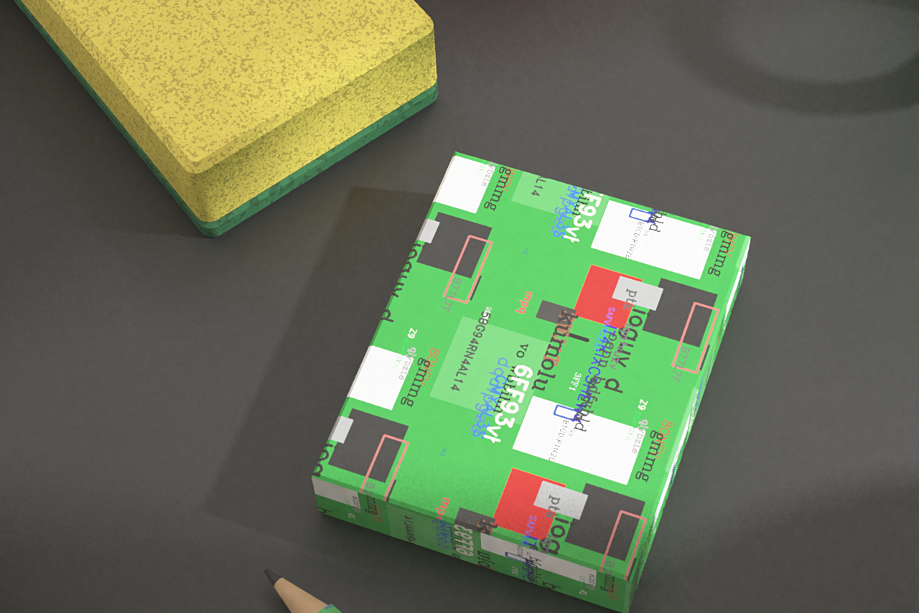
<question>How far back from the lens is the box at <534, 380> (cm)? Format: JSON</question>
<answer>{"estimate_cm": 44.6}</answer>
<question>How far back from the lens is pixel <189, 240> (cm)? Format: JSON</question>
<answer>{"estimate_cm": 49.2}</answer>
<question>What's the camera's distance to pixel <299, 2> (cm)? Format: JSON</question>
<answer>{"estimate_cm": 48.8}</answer>
<question>What's the straight distance from pixel <302, 156> over to pixel <189, 240> (cm)? Format: JSON</question>
<answer>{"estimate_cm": 3.6}</answer>
<question>Depth to pixel <398, 593>, please. Use cm. Format: JSON</question>
<answer>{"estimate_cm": 44.4}</answer>
<question>quick q: pixel <302, 156> under 20 cm from the cam? Format: JSON</question>
<answer>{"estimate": false}</answer>
